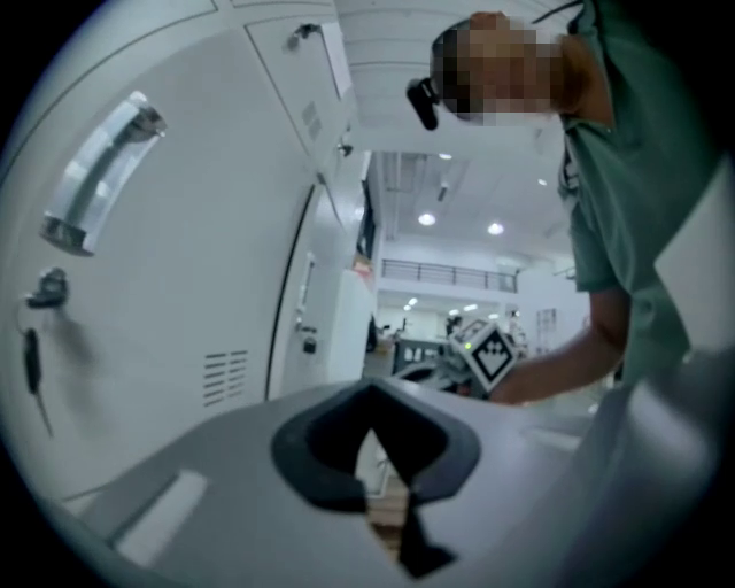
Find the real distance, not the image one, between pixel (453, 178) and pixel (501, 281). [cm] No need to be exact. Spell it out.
Four hundred twenty-eight centimetres
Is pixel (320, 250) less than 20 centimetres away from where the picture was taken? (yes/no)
No
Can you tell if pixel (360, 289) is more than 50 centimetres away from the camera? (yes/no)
Yes
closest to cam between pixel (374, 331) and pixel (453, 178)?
Pixel (374, 331)
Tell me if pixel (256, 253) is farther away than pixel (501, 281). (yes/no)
No
